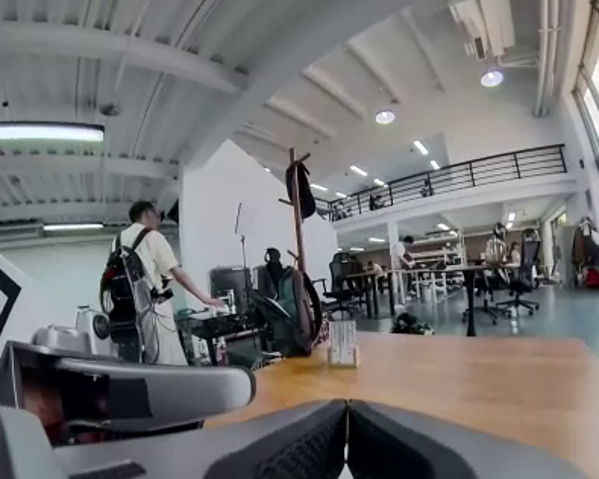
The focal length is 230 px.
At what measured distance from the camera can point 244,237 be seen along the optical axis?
117.80 inches

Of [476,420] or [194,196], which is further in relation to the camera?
[194,196]

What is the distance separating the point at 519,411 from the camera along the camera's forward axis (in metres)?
0.216

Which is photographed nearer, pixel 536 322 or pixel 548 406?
pixel 548 406

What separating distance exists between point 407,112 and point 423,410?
21.437 feet

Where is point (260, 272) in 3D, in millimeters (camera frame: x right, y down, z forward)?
(-627, 499, 3631)

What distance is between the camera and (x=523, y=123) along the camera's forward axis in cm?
355.1

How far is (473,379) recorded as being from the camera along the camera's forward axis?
373 mm

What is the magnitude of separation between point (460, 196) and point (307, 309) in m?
5.535

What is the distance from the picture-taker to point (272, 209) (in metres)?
4.315

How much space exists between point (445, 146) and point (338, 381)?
626.4cm

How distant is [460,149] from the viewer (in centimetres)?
469.3

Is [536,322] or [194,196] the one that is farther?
[194,196]

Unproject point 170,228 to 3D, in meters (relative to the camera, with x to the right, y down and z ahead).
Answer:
(-2.817, -0.322, 4.953)

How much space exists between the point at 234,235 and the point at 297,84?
370.0 centimetres

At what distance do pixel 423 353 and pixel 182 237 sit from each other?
2.967 metres

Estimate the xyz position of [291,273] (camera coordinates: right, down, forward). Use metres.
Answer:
(-0.037, 0.153, 1.043)

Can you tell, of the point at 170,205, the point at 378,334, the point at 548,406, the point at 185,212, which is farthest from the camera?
the point at 170,205

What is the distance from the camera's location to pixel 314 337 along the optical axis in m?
0.885

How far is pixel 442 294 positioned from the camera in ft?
13.924

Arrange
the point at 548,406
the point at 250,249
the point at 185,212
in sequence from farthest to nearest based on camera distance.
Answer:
the point at 250,249, the point at 185,212, the point at 548,406

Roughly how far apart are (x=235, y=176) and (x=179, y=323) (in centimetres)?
262.3

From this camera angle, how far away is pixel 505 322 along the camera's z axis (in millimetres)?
1804
